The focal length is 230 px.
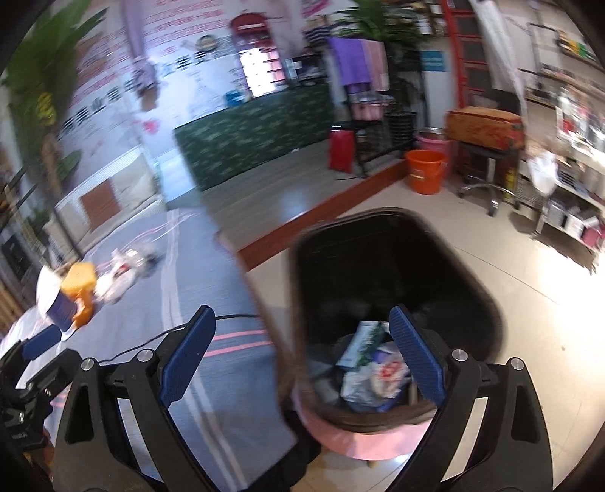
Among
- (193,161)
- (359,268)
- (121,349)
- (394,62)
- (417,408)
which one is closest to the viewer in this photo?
(417,408)

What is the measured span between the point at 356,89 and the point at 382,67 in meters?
0.317

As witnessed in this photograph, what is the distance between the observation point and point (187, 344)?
0.255ft

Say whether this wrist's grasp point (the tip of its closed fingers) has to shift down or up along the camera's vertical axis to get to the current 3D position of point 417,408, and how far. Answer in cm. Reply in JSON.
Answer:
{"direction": "down", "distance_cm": 8.6}

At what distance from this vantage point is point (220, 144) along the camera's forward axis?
82.99 inches

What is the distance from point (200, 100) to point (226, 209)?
62.14 inches

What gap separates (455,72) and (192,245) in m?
2.033

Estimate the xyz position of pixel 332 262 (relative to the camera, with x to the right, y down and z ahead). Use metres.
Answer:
(0.048, 0.028, 0.389)

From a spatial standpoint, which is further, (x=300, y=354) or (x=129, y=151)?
(x=129, y=151)

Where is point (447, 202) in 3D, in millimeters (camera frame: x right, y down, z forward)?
(968, -291, 1336)

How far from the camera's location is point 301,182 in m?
1.725

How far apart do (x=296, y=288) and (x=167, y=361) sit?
0.211m

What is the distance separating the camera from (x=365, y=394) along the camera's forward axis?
0.342m

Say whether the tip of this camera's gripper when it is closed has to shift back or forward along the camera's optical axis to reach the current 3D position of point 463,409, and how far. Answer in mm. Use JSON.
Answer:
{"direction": "back", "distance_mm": 88}

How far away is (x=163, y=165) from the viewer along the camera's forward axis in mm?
2200

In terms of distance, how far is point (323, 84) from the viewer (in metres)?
2.382

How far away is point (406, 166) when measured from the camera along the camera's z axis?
1.709 m

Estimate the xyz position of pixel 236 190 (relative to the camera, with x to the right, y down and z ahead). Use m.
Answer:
(-0.599, -0.480, 1.956)

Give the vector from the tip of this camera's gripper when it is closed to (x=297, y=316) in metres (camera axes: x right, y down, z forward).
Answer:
(-0.009, 0.037, 0.105)

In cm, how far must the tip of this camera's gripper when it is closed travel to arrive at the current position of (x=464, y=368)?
9.0

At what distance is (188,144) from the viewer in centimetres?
194.3

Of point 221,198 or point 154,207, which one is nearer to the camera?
point 154,207

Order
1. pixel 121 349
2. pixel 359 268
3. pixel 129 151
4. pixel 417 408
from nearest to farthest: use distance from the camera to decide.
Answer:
pixel 417 408, pixel 121 349, pixel 359 268, pixel 129 151

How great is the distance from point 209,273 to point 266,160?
2400mm

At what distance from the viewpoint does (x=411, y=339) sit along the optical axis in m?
0.085

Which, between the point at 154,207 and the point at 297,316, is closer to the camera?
the point at 297,316

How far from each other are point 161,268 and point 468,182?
1952 millimetres
